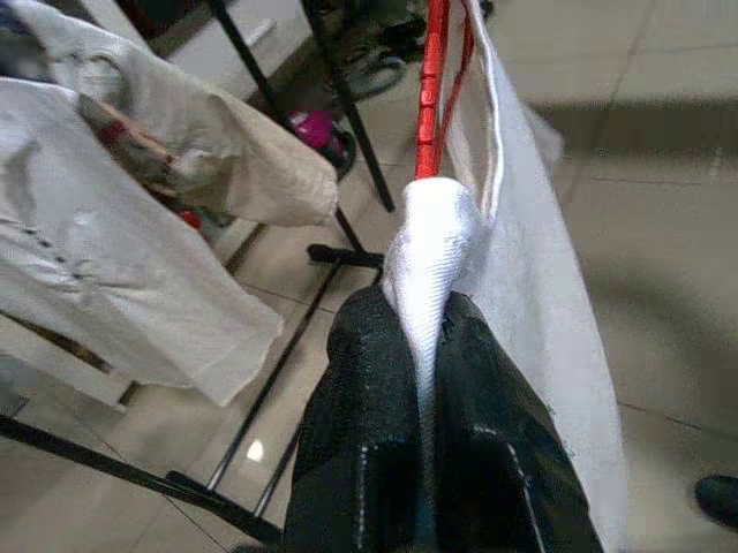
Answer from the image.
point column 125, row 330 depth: 0.697 m.
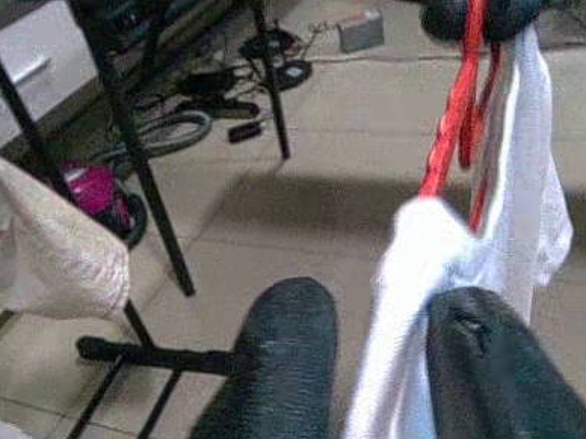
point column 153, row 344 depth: 1.194 m.
